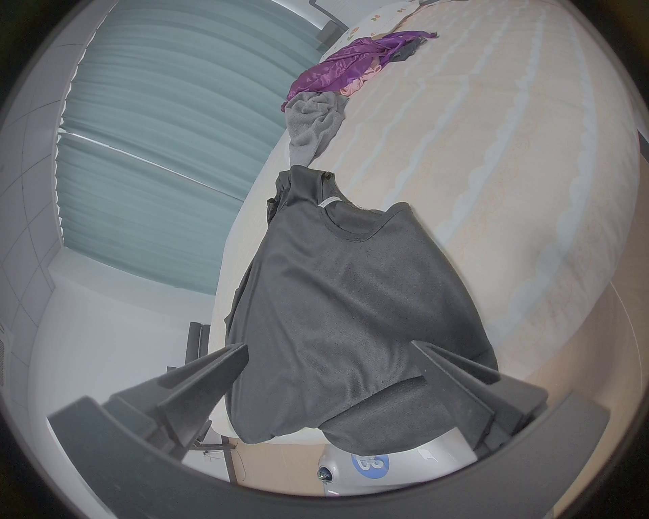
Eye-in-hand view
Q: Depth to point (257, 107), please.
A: 1078 mm
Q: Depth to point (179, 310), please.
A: 1900 mm
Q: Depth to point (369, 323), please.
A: 146 mm
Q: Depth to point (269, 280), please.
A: 345 mm
